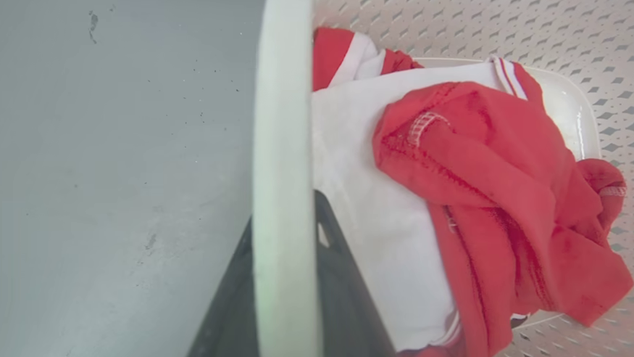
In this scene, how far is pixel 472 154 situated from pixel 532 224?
0.044 metres

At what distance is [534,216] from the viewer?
17.2cm

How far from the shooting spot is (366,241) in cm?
19.1

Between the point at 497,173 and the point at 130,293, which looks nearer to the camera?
the point at 497,173

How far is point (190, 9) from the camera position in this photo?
1.506 ft

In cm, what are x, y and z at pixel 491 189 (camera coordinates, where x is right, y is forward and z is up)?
(8.1, 16.7, -0.5)

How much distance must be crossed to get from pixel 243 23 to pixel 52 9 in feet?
0.820

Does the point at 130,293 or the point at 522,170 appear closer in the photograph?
the point at 522,170

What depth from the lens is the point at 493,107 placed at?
0.180 metres

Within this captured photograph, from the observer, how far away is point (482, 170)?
0.549 ft

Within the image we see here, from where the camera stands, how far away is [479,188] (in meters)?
0.168

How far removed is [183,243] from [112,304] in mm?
110

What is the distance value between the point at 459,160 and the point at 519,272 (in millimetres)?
73

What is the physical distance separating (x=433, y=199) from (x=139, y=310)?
387 millimetres

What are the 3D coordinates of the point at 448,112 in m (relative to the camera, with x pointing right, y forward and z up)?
(0.065, 0.181, 0.033)

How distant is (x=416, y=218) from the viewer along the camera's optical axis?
0.187 metres

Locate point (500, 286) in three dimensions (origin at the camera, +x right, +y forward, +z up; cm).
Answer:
(9.1, 17.9, -5.4)

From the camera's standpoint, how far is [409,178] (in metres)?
0.178

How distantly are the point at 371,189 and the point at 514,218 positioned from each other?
69mm

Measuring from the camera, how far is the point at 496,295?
0.180m
